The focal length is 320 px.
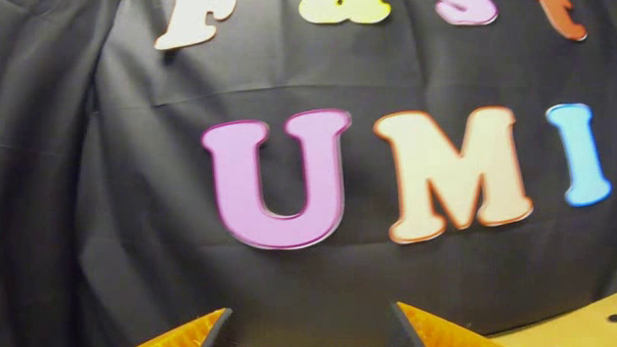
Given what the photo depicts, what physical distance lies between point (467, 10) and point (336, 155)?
635 mm

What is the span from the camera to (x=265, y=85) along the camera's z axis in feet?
2.328

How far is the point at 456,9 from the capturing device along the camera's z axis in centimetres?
70.2

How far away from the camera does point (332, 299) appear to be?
25.01 inches

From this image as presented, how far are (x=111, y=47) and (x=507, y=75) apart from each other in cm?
114.8

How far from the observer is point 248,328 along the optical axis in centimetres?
67.5

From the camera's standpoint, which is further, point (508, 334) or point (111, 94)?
point (111, 94)

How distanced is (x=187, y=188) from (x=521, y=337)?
90.3cm

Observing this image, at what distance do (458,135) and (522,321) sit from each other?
1.869 ft

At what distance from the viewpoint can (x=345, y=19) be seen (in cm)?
73.0

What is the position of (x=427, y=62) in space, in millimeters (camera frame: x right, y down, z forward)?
(296, -315, 692)

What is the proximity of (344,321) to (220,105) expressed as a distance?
0.641 meters

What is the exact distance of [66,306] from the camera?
52.2cm

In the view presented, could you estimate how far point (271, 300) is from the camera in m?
0.659

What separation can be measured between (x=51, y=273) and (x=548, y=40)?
1.516m

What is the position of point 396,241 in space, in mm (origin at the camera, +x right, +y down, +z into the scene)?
(184, 161, 619)

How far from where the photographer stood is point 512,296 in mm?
583

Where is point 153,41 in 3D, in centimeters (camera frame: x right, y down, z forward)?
(-45.8, -44.6, 76.8)

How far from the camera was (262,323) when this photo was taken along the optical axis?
0.668 m
